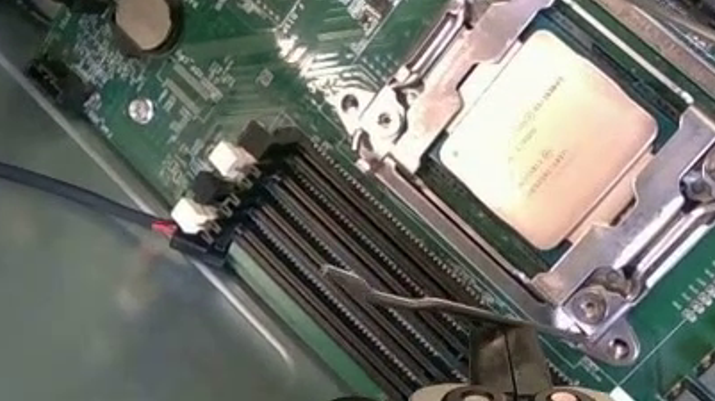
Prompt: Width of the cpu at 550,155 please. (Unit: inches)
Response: About 1.7 in

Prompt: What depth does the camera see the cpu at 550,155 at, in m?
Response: About 0.168 m

